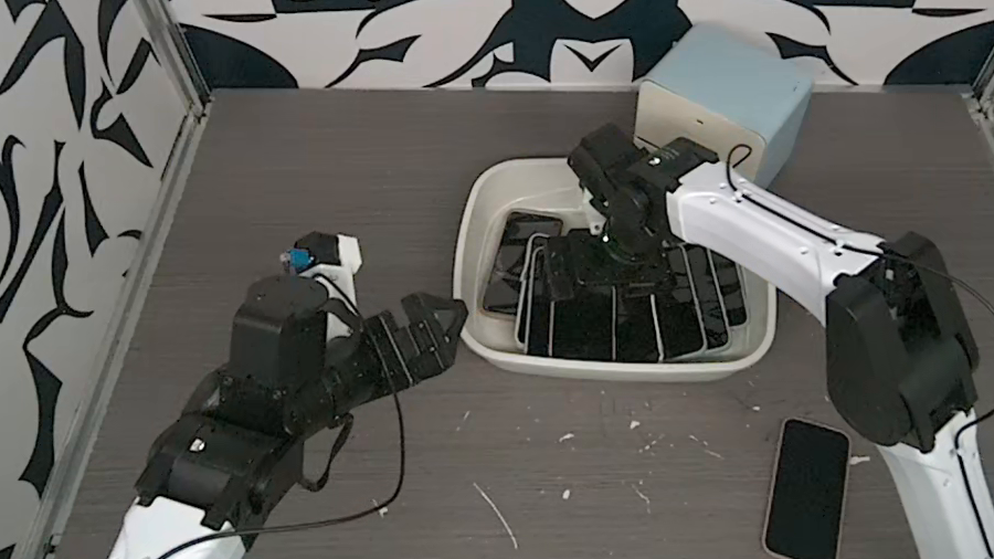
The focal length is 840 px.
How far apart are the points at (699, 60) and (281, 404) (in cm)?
67.4
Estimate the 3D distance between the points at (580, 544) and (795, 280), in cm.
39.4
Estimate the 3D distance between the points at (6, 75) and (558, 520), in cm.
72.5
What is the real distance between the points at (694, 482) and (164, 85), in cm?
90.6
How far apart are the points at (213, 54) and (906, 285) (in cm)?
99.5
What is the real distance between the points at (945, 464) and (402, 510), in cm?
52.3
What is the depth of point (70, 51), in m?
0.96
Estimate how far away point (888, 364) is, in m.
0.56
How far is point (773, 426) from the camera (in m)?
0.91
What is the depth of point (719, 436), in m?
0.91
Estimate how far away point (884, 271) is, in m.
0.60
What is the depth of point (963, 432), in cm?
58.5
